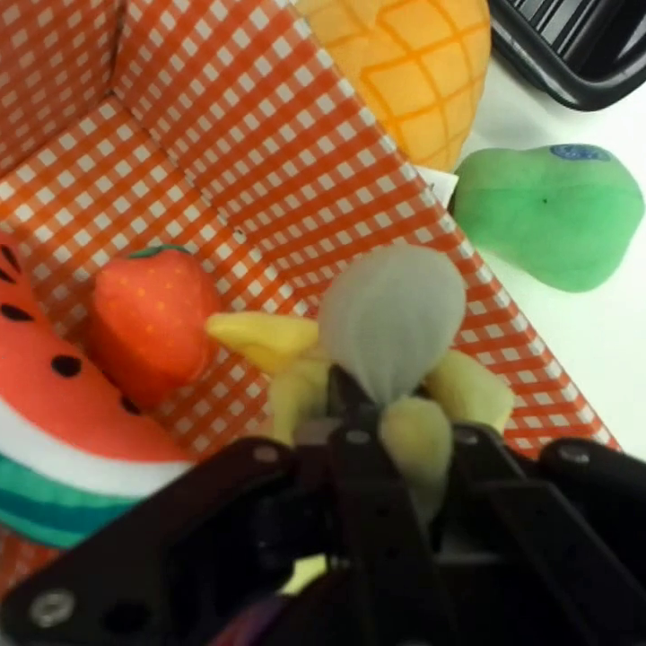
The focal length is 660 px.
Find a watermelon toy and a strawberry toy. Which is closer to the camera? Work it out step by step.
Watermelon toy: pixel (44, 447), depth ≈ 17.4 cm
Strawberry toy: pixel (156, 294), depth ≈ 22.2 cm
Depths: 17.4 < 22.2
Closer to the camera: watermelon toy
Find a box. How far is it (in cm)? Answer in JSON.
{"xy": [116, 126], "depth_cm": 26.9}
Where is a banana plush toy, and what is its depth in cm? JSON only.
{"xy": [391, 312], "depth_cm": 16.2}
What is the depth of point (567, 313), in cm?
34.4
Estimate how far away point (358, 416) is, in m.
0.138
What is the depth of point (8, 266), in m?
0.219
